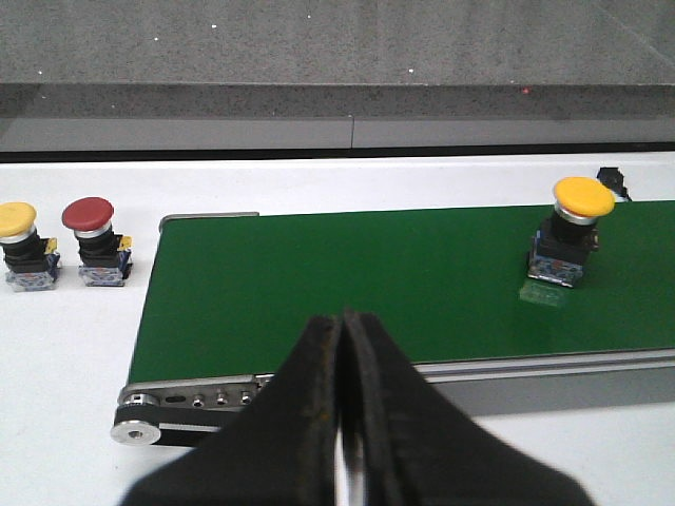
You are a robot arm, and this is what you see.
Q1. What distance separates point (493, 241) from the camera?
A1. Approx. 41.0 centimeters.

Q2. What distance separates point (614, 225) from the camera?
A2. Approx. 42.7 centimeters.

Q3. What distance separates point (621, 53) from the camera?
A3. Approx. 62.5 centimeters.

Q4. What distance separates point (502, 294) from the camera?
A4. Approx. 36.8 centimeters.

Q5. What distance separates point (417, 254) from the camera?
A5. Approx. 39.7 centimeters.

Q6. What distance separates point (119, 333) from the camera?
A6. Approx. 41.8 centimeters.

